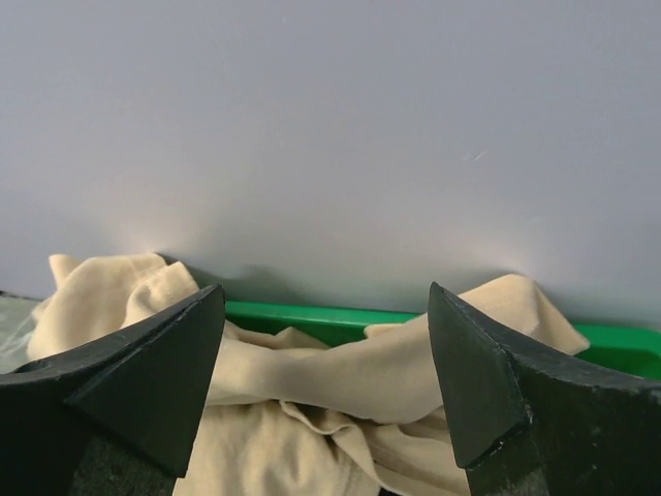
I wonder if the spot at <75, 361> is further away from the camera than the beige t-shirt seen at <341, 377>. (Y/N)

N

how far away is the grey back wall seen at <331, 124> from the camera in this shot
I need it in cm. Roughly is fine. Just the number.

14

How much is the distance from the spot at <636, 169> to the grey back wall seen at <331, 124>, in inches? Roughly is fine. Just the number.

4

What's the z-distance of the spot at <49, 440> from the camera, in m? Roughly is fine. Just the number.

0.06

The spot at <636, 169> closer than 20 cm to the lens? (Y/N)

Y

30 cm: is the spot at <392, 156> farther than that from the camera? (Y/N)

N

